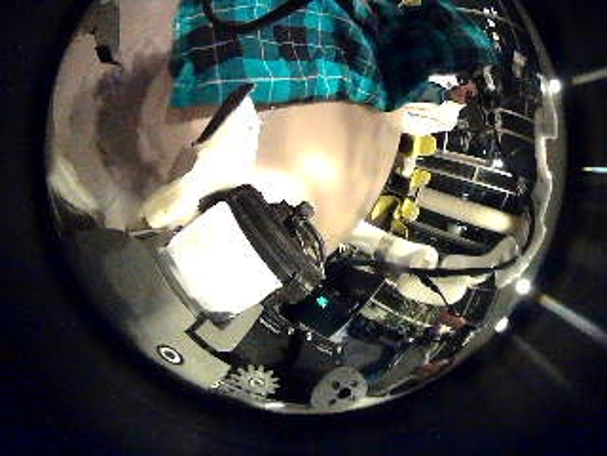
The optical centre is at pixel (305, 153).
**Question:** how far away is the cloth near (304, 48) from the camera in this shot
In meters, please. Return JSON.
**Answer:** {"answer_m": 0.137}

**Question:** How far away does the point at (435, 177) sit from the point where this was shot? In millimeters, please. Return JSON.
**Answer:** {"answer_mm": 3368}

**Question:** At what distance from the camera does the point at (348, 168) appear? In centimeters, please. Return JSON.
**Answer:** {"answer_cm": 27.0}

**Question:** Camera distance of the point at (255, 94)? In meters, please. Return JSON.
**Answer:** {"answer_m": 0.116}

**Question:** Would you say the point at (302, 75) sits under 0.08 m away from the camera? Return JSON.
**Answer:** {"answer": false}

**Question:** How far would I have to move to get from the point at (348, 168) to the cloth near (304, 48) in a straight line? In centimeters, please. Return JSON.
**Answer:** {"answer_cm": 21.3}

